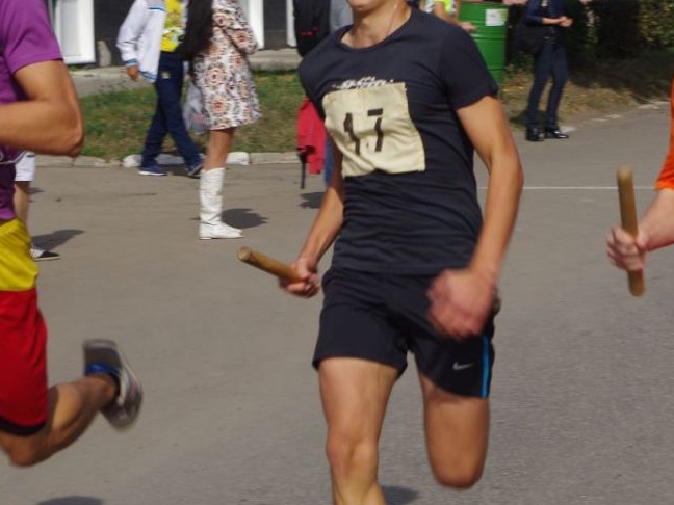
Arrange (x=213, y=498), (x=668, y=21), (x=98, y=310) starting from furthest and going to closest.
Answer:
(x=668, y=21)
(x=98, y=310)
(x=213, y=498)

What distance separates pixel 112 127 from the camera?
17590 millimetres

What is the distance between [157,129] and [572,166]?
3512 mm

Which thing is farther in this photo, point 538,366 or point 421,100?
point 538,366

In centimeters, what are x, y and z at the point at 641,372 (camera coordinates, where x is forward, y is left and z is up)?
(802, -128, -51)

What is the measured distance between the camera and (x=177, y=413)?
7.55 metres

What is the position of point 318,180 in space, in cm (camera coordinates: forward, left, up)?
(1559, 15, 59)

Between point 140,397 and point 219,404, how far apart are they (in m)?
2.19

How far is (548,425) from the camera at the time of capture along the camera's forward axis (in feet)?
23.3

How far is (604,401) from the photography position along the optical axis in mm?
7476

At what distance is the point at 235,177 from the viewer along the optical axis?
15803 mm

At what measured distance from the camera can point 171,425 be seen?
24.1 ft

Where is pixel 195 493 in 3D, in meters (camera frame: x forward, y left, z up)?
(6.32, 0.46, -0.79)

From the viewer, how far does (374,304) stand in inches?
185

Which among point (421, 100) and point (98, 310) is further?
point (98, 310)

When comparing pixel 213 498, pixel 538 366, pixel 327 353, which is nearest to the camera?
pixel 327 353

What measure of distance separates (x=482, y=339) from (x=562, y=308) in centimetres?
492

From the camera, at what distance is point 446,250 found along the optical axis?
4.74m

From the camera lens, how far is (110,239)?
40.3ft

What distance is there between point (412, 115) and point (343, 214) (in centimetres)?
39

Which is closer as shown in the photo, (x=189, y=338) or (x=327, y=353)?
(x=327, y=353)

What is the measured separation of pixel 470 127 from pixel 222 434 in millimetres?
2689

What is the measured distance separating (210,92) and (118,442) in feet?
17.3
